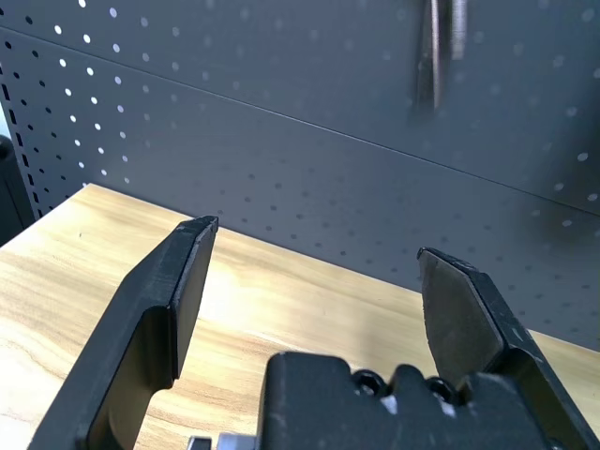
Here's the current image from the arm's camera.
> How far is it from the spot at x=395, y=127 over to the spot at x=189, y=241? In millimetres, please.
200 millimetres.
> The spot at x=189, y=241 is how far from the camera? In millimetres, please.
101 millimetres.
> depth of the spot at x=395, y=127
In millimetres, please.
258 millimetres.
> I'm trying to tell which is farther from the camera, the spot at x=428, y=165 or the spot at x=66, y=133.
The spot at x=66, y=133.
> Determine the distance from the spot at x=457, y=333 to the spot at x=356, y=308. In millimetres, please.
199 millimetres.
> Please report the distance between the lens and the spot at x=356, y=308. In millimetres, please.
293 millimetres.
> Please verify whether the lens is less than 77 millimetres from the spot at x=457, y=333. (yes/no)
No.
